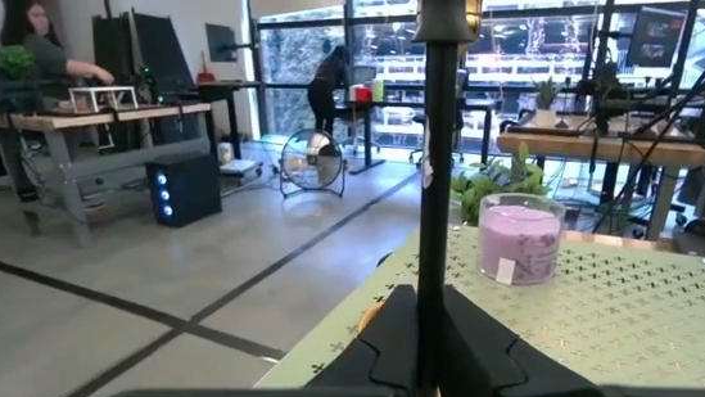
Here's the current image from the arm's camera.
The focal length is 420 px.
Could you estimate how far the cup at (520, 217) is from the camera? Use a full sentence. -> From where the picture was taken, the cup at (520, 217) is about 10 in away.
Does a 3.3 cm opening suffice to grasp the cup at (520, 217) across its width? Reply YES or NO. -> NO
